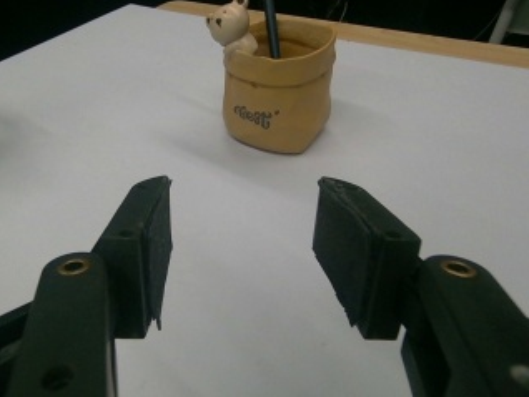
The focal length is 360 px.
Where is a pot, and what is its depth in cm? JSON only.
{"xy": [278, 83], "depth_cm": 23.6}
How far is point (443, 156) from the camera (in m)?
0.258
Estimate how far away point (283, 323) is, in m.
0.187
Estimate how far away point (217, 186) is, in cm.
26.7
